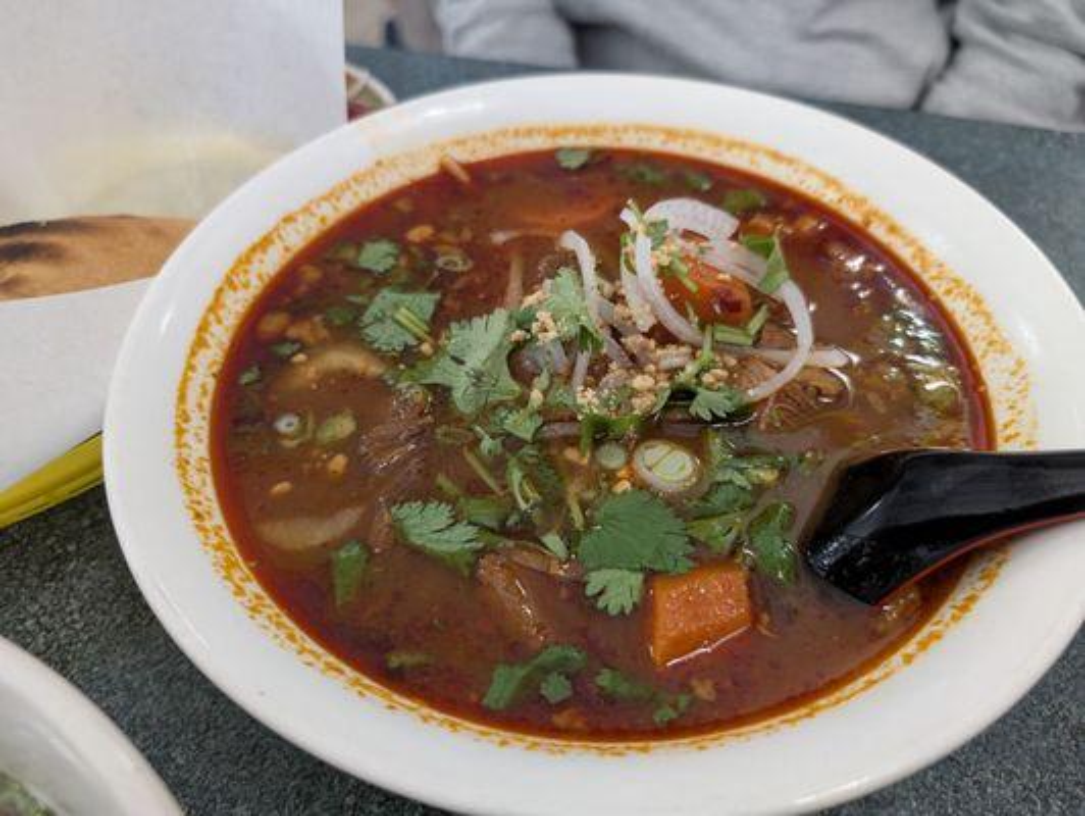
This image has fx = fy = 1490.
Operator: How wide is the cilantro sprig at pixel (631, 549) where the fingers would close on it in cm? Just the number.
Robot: 2.7
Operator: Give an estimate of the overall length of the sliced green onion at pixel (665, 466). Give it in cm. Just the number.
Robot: 1.6
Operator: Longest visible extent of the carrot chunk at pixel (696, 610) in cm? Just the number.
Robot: 2.5
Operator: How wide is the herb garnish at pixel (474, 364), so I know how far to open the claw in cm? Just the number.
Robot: 2.6
